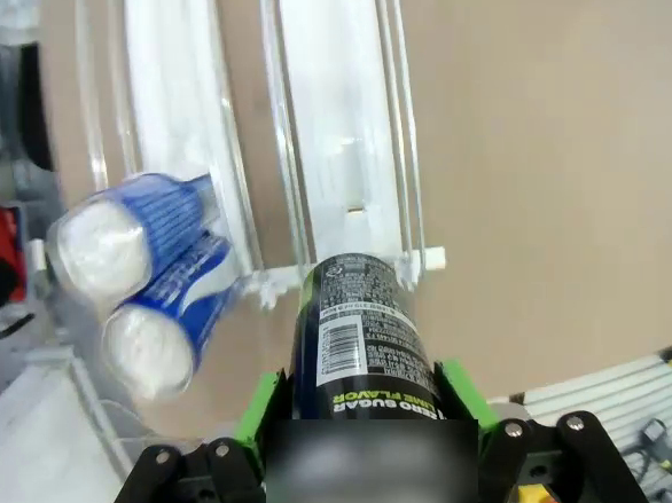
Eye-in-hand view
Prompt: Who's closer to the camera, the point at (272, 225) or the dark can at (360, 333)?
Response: The dark can at (360, 333) is closer to the camera.

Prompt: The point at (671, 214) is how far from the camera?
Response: Around 12.2 in.

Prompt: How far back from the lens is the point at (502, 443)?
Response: Estimated at 3.6 in.

